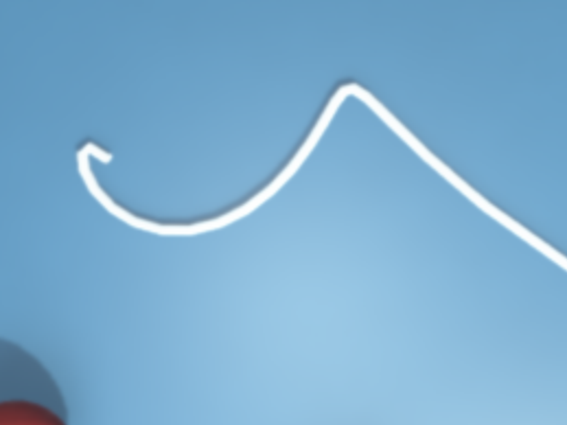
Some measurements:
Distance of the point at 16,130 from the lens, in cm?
approximately 36.0 cm
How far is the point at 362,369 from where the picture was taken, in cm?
approximately 35.7 cm
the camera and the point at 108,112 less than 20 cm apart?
no
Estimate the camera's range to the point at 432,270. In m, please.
approximately 0.353 m
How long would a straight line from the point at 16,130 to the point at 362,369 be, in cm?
approximately 17.3 cm
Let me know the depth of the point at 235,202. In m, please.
approximately 0.357 m
